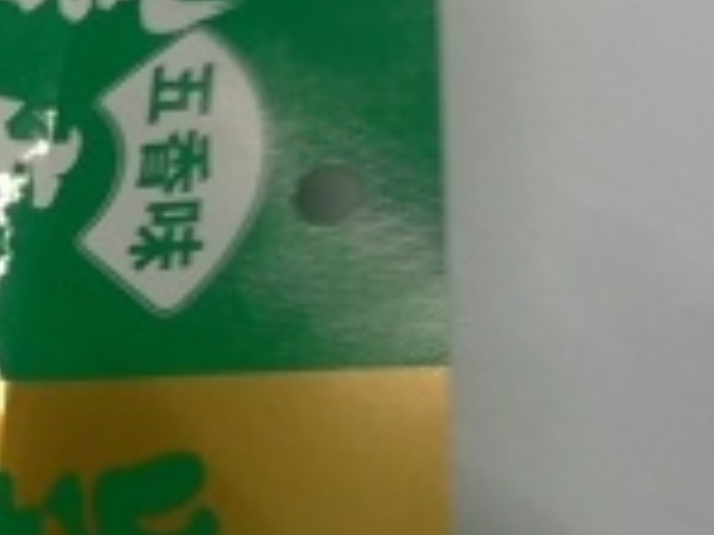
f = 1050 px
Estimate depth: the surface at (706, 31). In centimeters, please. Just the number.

17.6

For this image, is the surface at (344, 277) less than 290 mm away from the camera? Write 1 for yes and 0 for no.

1

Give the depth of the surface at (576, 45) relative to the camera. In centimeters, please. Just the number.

17.3

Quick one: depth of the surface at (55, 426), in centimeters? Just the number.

12.2

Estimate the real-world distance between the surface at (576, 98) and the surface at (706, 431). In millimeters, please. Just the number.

53

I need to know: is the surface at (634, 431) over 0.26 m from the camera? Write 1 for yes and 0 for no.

0

